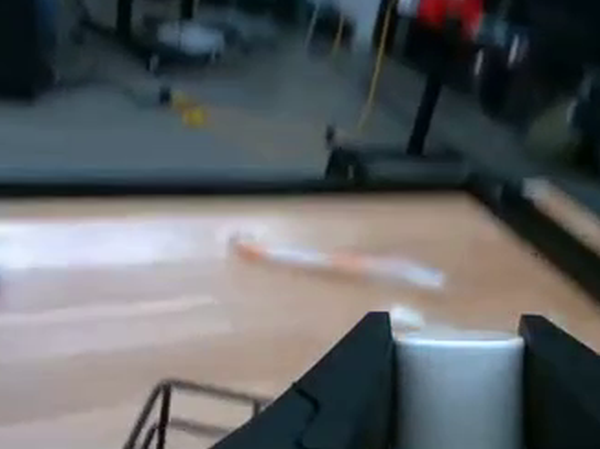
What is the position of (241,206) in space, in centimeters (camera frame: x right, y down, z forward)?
(-5.5, -1.8, 60.0)

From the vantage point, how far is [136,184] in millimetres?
572

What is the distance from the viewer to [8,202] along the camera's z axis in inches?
20.66

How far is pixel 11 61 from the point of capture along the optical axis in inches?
109.56

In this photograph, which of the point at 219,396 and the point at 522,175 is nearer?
the point at 219,396

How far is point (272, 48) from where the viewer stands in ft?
14.882

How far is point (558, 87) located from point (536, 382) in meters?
2.355

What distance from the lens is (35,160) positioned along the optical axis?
241.8 cm

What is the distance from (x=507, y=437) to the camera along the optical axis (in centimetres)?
8.6

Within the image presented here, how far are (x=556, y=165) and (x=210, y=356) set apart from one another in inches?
135.17

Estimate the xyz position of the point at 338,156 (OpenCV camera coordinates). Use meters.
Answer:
(0.048, -0.081, 0.716)

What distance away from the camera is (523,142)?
11.920 feet

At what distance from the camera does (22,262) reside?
0.460 metres

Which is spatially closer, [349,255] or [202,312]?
[202,312]

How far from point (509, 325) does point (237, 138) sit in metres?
2.591

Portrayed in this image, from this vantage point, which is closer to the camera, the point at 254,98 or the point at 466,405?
the point at 466,405

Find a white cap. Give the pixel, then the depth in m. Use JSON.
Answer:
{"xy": [454, 369], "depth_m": 0.086}

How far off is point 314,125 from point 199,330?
3.025m
